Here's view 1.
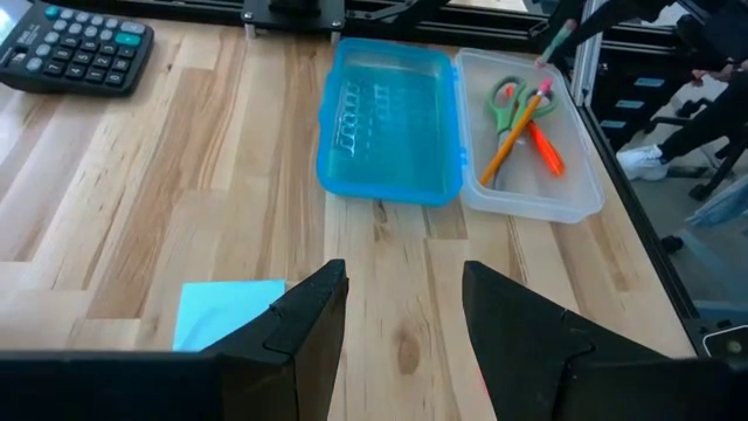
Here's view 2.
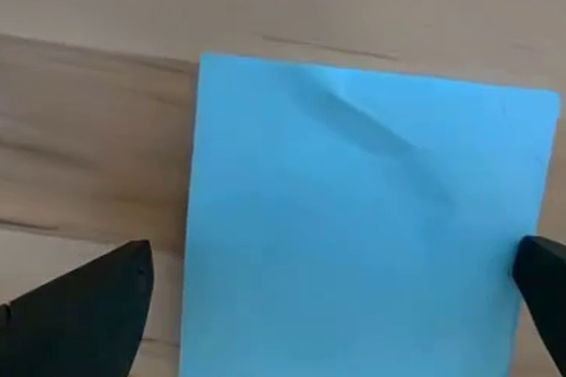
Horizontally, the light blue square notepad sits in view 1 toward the left.
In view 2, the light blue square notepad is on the right.
